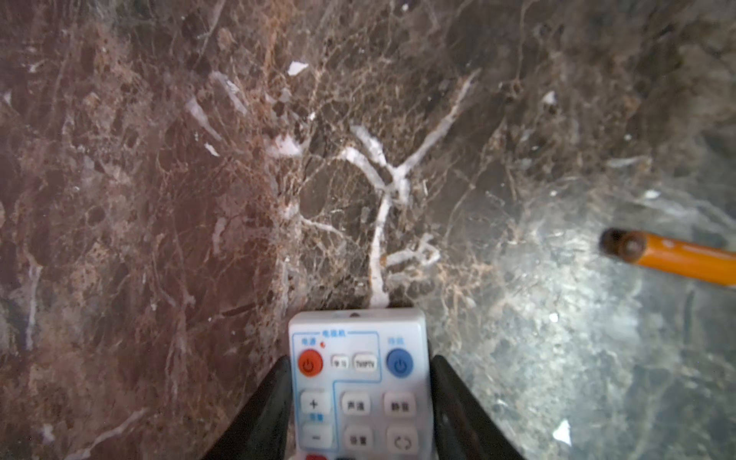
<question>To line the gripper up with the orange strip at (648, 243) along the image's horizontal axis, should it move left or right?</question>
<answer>Right.</answer>
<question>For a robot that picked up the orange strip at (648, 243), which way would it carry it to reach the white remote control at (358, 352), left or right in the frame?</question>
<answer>Left.</answer>
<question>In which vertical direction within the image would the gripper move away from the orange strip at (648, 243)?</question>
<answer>Down.</answer>
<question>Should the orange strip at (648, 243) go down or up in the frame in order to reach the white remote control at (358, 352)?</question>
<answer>Down.</answer>
